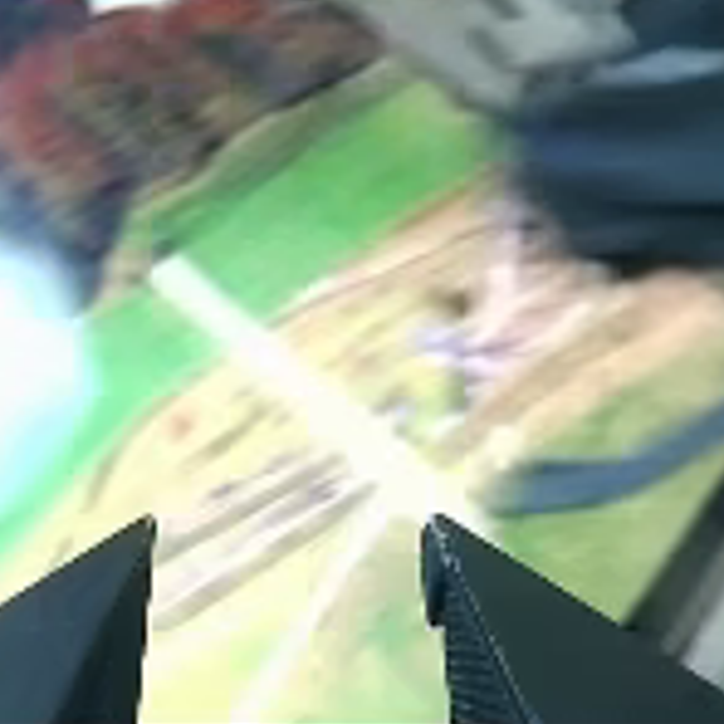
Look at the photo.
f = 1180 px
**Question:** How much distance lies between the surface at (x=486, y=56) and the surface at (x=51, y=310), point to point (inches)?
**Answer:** About 27.2 inches, straight-line.

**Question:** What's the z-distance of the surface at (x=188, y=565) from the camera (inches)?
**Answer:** Approximately 29.4 inches.

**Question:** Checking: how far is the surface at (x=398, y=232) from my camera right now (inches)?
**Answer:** Close to 40.0 inches.

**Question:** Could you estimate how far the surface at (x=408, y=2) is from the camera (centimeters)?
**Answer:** It's 133.1 centimeters away.

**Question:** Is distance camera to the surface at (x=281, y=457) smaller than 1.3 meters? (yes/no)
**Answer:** yes

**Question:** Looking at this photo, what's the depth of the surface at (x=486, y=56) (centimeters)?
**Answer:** I'd say 133.6 centimeters.

